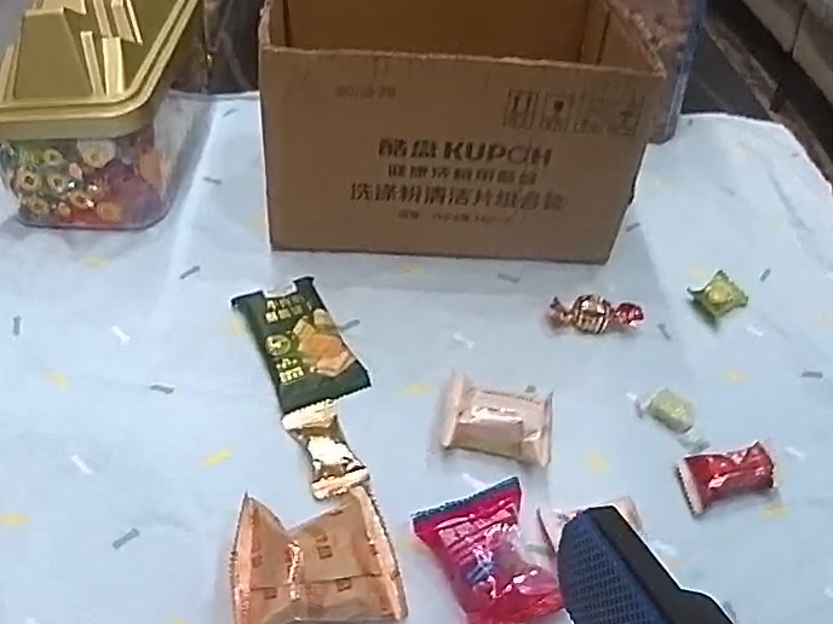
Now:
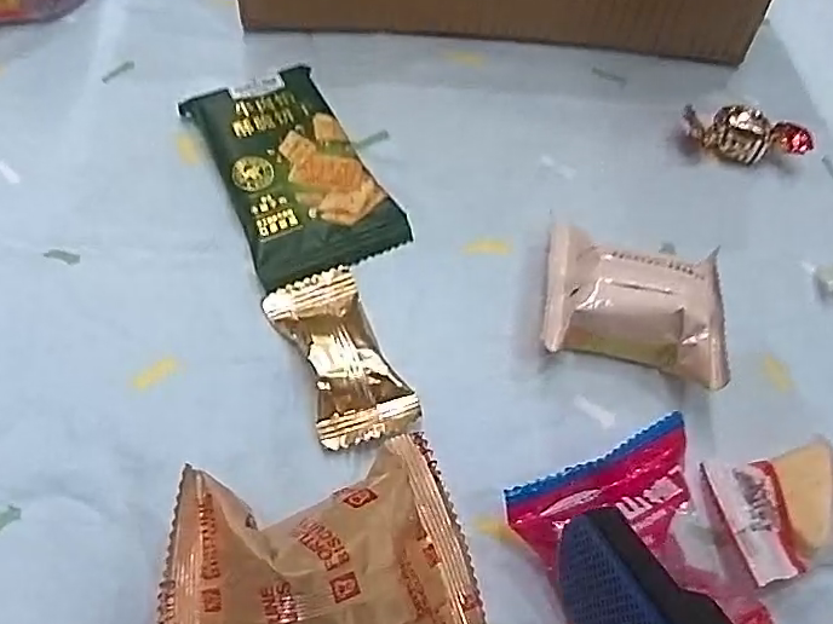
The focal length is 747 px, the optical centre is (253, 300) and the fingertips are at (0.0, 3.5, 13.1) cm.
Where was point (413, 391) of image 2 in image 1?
[365, 467]
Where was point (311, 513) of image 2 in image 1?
[308, 522]
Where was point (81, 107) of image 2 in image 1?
[166, 294]
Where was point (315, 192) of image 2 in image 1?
[314, 357]
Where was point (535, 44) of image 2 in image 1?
[459, 258]
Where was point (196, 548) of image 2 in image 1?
[249, 536]
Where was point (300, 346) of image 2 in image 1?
[303, 442]
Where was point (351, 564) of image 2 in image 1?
[328, 541]
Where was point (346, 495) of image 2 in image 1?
[328, 513]
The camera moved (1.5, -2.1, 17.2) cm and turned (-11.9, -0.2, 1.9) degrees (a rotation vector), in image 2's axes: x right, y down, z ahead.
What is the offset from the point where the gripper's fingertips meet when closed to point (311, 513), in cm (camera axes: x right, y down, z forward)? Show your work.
Same point in image 1: (308, 522)
Lens distortion: small
With the camera's turn undone = (308, 522) rotated by (11.9, 0.2, -1.9) degrees = (313, 359)
Disparity in y = 359 - 513 = -154 px
Pixels from centre = 359 - 300 = 59 px
Depth = (focal length * move down - pixels from centre * move ahead) / disparity = (747 * (-2.1) - 59 * 17.2) / (-154) = (-1568.7 - 1014.8) / (-154) = -2583.5 / (-154) = 16.8 cm
Right of the camera = (x - centre x) * depth / focal length = (311 - 253) * 16.8 / 747 = 1.3 cm
Down from the camera = (y - centre y) * depth / focal length = (513 - 300) * 16.8 / 747 = 4.8 cm
From the fingertips = (right, down, depth) - fingertips = (1.3, 4.8, 16.8) - (0.0, 3.5, 13.1) = (1.3, 1.3, 3.7) cm
Would closing now pinch that exact spot? no
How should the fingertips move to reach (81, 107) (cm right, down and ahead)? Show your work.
Same point in image 1: (166, 294)
Lens distortion: too large to triangulate
Depth ~ 28.9 cm
Right of the camera ~ -6.9 cm
Down from the camera ~ -7.8 cm
From the fingertips = (right, down, depth) - fingertips = (-6.9, -7.8, 28.9) - (0.0, 3.5, 13.1) = (-6.9, -11.3, 15.8) cm
Would closing now pinch that exact spot? no
